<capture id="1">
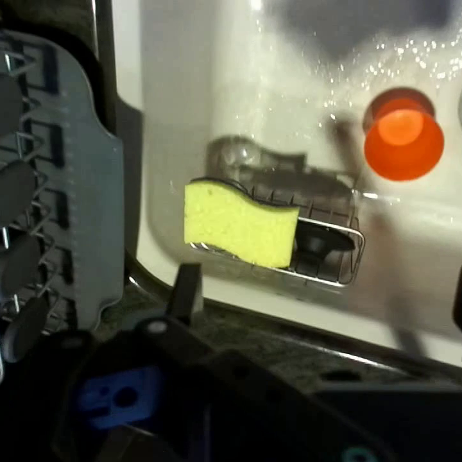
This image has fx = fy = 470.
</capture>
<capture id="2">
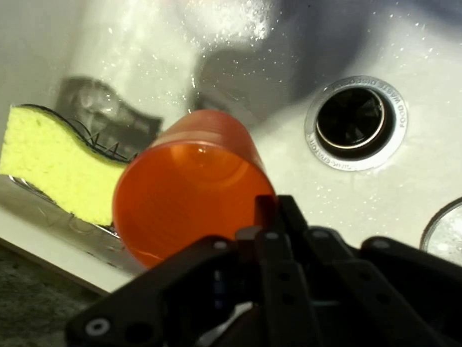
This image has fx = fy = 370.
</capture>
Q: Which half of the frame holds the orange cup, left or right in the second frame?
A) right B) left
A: B
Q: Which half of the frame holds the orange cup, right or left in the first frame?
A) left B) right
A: B
